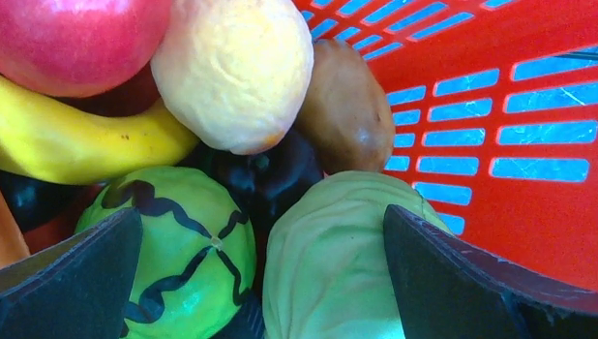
As the crow flies, the surface at column 468, row 193 to the surface at column 366, row 115 is 0.06 m.
Measured in 3D, the distance from the surface at column 563, row 104 to the surface at column 204, row 114 is 0.14 m.
In camera coordinates, the surface at column 366, row 115 has a depth of 0.23 m.
The camera is separated from the surface at column 468, row 193 by 0.20 m.
In this photo, of the surface at column 571, row 93 and the surface at column 412, row 103, the one closer to the camera is the surface at column 571, row 93.
